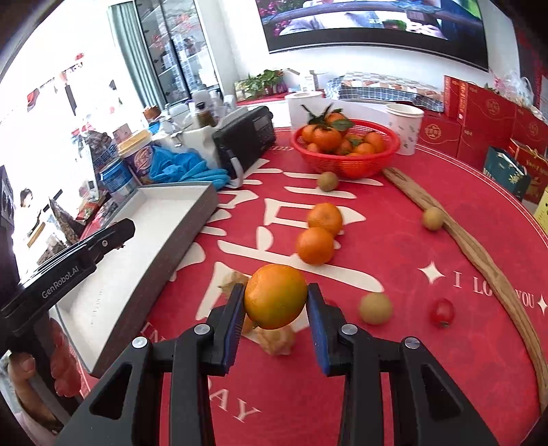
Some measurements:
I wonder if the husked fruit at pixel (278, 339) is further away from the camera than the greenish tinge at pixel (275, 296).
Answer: Yes
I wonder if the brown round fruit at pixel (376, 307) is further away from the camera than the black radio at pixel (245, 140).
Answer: No
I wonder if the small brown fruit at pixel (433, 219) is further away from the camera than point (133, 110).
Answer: No
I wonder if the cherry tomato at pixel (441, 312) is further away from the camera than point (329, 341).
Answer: Yes
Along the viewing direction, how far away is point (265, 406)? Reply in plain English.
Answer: The distance from the camera to point (265, 406) is 12.1 centimetres.
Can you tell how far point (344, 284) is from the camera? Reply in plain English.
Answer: Measured from the camera, point (344, 284) is 18.2 centimetres away.
